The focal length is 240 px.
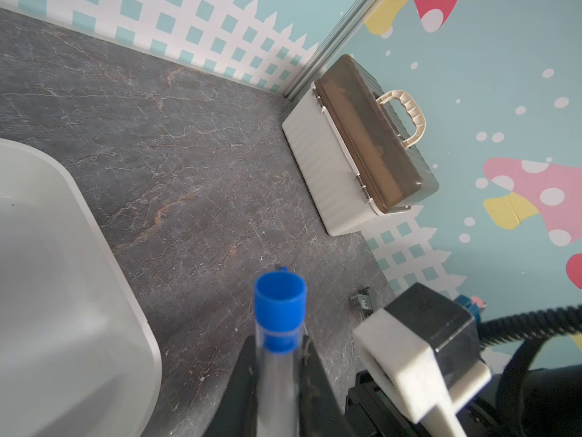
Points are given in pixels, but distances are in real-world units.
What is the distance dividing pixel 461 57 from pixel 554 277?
456 mm

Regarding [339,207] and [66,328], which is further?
[339,207]

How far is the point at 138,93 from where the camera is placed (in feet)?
1.199

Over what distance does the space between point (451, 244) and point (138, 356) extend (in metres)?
0.649

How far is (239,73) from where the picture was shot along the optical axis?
62.0 centimetres

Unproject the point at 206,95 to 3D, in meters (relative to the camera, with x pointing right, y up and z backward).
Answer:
(-0.173, 0.235, -0.480)

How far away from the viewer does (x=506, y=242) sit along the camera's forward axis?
1.783 feet

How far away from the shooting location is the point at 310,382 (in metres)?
0.072

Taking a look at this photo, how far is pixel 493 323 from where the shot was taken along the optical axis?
4.99 inches

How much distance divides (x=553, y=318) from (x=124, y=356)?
28.6cm

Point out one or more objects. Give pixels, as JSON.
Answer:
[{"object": "clear test tube", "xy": [276, 377]}]

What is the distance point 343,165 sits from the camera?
19.96 inches

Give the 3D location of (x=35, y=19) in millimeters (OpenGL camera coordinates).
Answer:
(-344, 250, -299)

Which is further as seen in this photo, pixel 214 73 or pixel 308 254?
pixel 214 73

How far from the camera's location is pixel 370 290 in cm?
54.4

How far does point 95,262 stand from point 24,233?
77 mm

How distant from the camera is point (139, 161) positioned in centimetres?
31.9

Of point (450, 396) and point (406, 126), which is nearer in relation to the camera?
point (450, 396)
